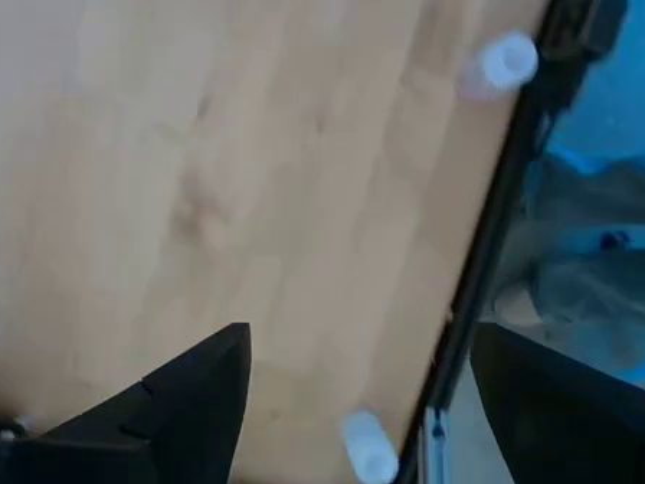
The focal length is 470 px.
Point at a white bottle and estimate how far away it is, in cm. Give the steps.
Location: (372, 453)
Opposite edges: (350, 459), (388, 439)
Apparent size = √((388 - 350)² + (459 - 439)²) = 43 px
Real size ≈ 3.1 cm
Distance = focal length · real size / apparent size = 470 · 3.1 / 43 = 33.9 cm
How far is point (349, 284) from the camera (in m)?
0.380
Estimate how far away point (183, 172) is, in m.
0.354
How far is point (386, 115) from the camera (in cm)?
36.8
